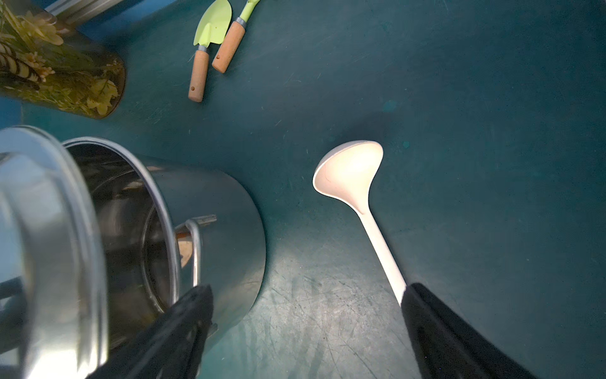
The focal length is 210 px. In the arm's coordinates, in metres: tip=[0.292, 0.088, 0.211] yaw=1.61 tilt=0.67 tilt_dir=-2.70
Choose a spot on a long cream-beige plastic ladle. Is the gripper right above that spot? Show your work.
Long cream-beige plastic ladle: at (348, 167)
Spot straight below the gripper: (347, 245)
Offset right in the picture ≈ 0.008 m
Offset up in the picture ≈ 0.092 m
Picture right, in the arm's axes = (cos(yaw), sin(yaw)) = (cos(1.61), sin(1.61)) = (-0.039, 0.999)
Picture up, in the arm's axes = (-sin(yaw), cos(yaw)) = (-0.999, -0.039)
Move = offset right * picture right + offset up * picture up = 0.008 * (-0.039, 0.999) + 0.092 * (-0.999, -0.039) = (-0.092, 0.004) m
Target = tip + move = (0.292, 0.088) + (-0.092, 0.004) = (0.200, 0.092) m
Distance to move = sqrt((-0.092)^2 + 0.004^2) = 0.092 m
Lined up (within 0.02 m)? 0.092 >= 0.02, so no
